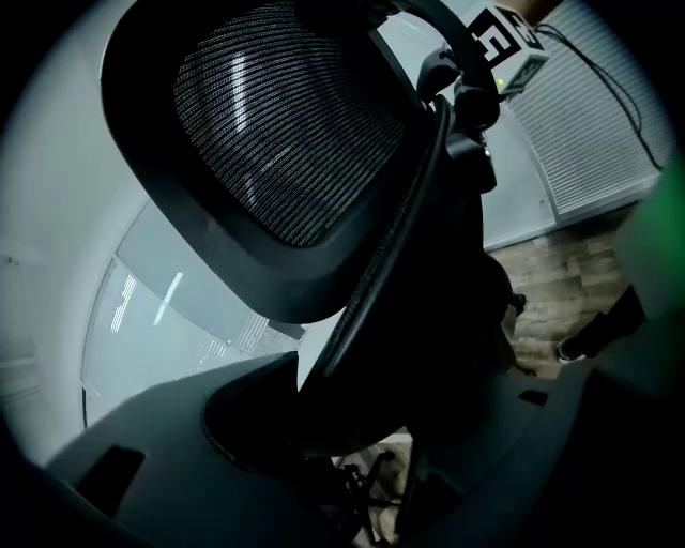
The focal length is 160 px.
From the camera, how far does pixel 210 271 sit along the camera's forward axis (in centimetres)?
89.4

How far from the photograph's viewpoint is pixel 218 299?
88.7 cm

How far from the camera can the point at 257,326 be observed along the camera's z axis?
94.5 cm

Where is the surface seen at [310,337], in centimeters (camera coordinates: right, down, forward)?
(-20.5, 40.5, 98.3)

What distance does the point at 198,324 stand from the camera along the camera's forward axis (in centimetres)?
80.7

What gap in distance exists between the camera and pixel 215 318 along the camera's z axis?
2.815 feet

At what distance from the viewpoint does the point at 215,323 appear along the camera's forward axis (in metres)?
0.852

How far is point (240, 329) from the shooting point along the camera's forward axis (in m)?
0.903

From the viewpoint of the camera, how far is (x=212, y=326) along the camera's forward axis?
84.1cm

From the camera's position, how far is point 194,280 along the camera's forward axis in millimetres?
843
